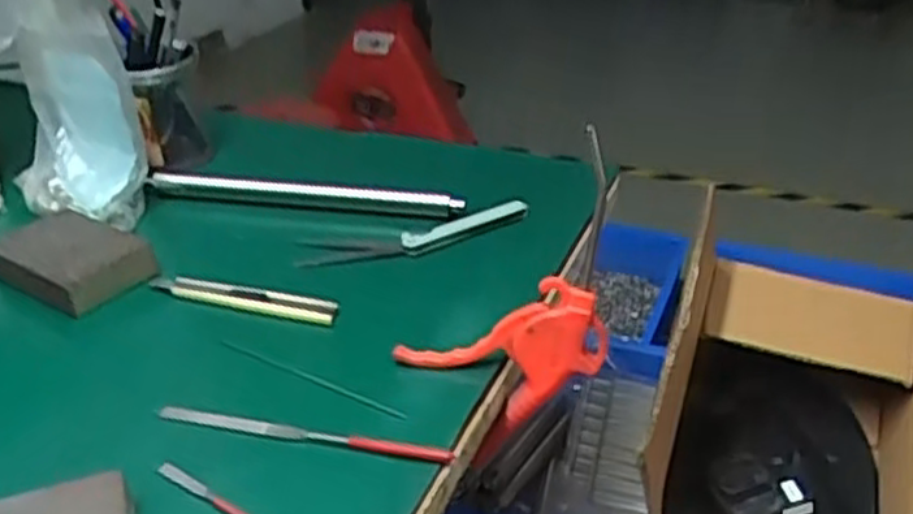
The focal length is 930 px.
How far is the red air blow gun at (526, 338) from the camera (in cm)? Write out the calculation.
Opposite edges: (393, 357), (608, 334)
Real size ≈ 13.2 cm
Size in the image = √((608 − 393)² + (357 − 334)²) = 216 px
Distance = focal length × real size ÷ size in the image = 930 × 13.2 ÷ 216 = 56.8 cm
